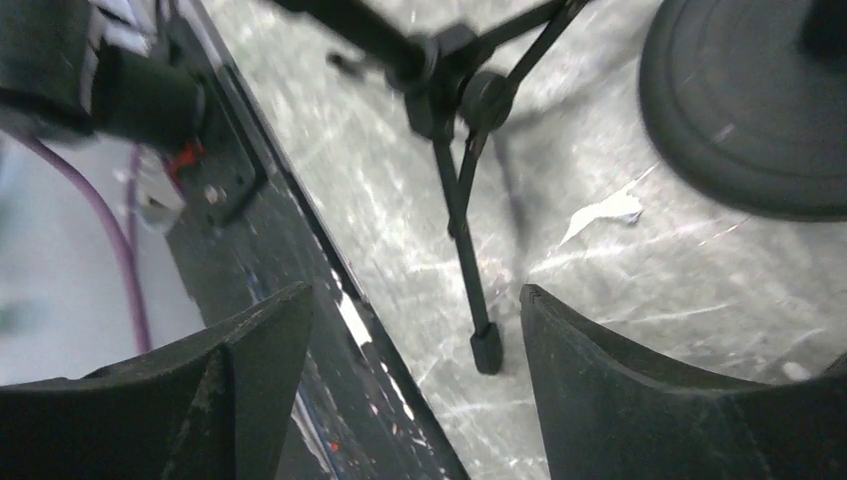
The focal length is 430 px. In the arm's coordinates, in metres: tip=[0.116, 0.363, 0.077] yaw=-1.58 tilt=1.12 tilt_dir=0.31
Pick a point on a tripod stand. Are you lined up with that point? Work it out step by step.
Tripod stand: at (430, 64)
Spot straight below the gripper: (479, 294)
Error right in the image ~ 0.013 m (measured parallel to the ground, though from here the point appears left of the landing spot)
Error up in the image ~ 0.075 m
Image right, in the arm's axes = (cos(yaw), sin(yaw)) = (cos(-1.58), sin(-1.58)) = (-0.009, -1.000)
Image up, in the arm's axes = (-sin(yaw), cos(yaw)) = (1.000, -0.009)
Move = error right * image right + error up * image up = 0.013 * (-0.009, -1.000) + 0.075 * (1.000, -0.009) = (0.075, -0.014) m
Target = tip + move = (0.116, 0.363) + (0.075, -0.014) = (0.191, 0.349) m
Length of the move = sqrt(0.075**2 + (-0.014)**2) = 0.076 m
Lined up (within 0.02 m)? 0.076 >= 0.02, so no
